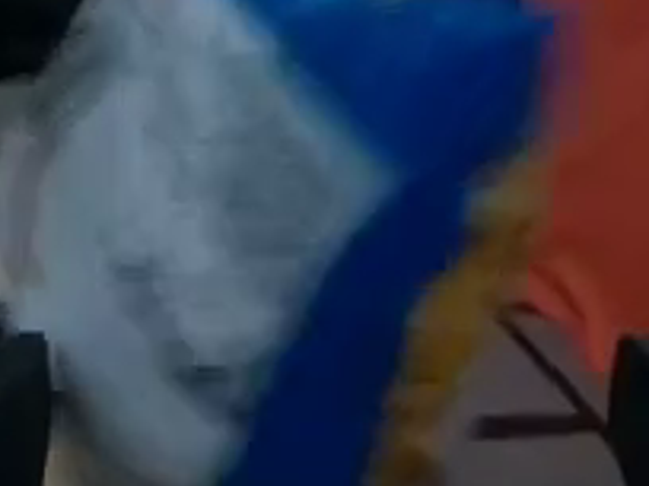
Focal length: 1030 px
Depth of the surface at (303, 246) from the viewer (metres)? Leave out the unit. 0.106
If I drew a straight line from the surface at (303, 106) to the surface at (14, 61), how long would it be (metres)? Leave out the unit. 0.094
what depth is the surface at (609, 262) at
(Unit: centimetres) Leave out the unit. 301.1
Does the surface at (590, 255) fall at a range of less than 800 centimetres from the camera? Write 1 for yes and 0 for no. 1
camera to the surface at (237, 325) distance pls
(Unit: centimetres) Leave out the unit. 10.9
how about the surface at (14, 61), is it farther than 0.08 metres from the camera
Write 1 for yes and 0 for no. 1
